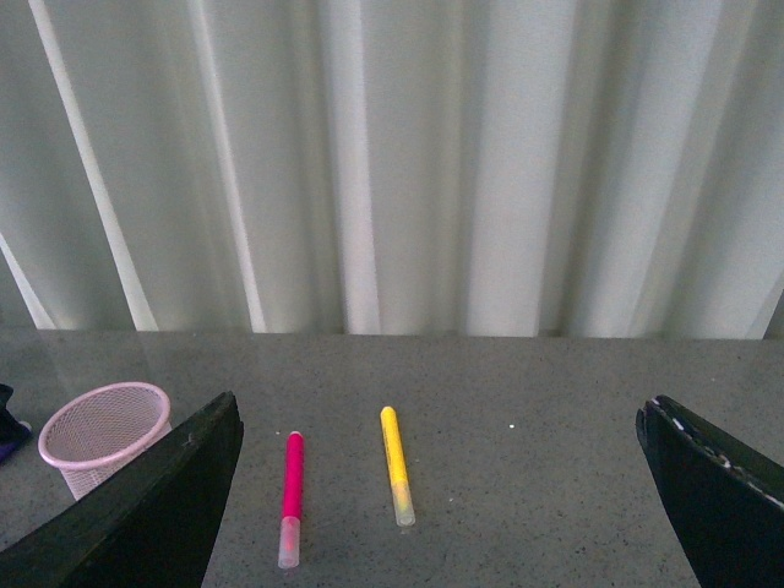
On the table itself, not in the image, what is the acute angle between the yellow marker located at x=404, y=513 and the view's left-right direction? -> 83°
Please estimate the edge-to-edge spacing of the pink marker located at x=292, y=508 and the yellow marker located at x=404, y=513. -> 0.076 metres
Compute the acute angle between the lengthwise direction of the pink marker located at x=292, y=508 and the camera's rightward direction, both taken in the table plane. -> 83°
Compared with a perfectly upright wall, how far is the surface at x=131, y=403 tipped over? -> 24°
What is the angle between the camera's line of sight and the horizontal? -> 28°
